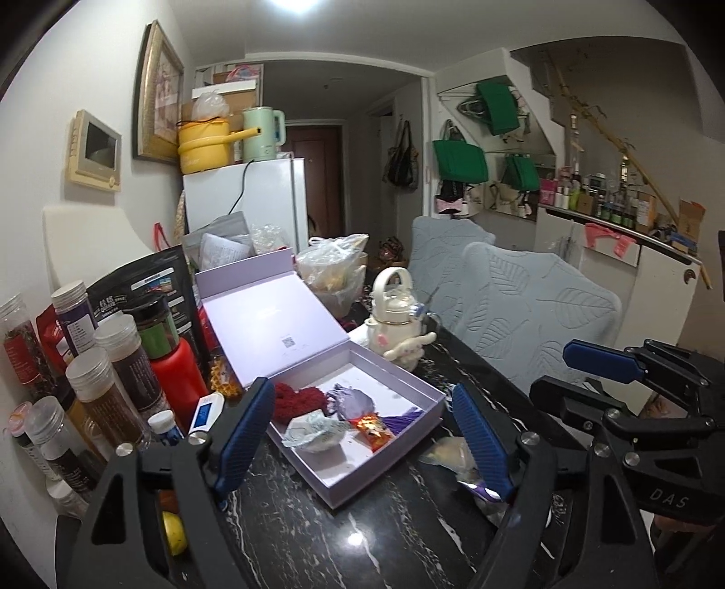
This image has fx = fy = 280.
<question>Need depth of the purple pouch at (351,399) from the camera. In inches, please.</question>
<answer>Maybe 16.1in.</answer>
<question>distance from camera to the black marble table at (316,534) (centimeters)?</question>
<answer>It's 24.1cm away.</answer>
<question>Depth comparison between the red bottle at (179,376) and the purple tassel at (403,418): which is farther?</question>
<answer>I'd go with the purple tassel.</answer>
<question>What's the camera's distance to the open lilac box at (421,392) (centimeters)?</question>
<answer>Somewhere near 41.9cm.</answer>
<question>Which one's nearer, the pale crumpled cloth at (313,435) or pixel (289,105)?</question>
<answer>The pale crumpled cloth at (313,435) is nearer the lens.</answer>
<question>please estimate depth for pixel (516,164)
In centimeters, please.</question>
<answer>I'd say 192.6cm.</answer>
